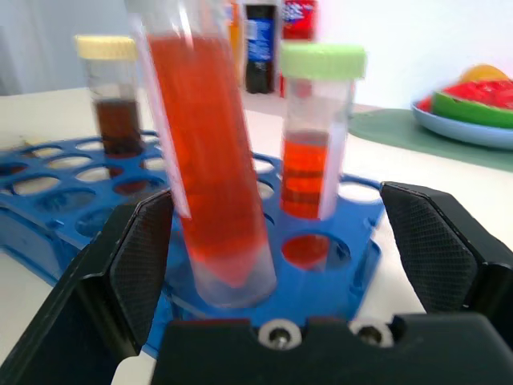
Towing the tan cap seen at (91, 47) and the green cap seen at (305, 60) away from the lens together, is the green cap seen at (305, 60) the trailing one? yes
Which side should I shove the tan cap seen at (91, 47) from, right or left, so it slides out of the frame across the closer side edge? right
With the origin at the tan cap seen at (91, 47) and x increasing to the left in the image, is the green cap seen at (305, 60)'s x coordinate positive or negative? negative
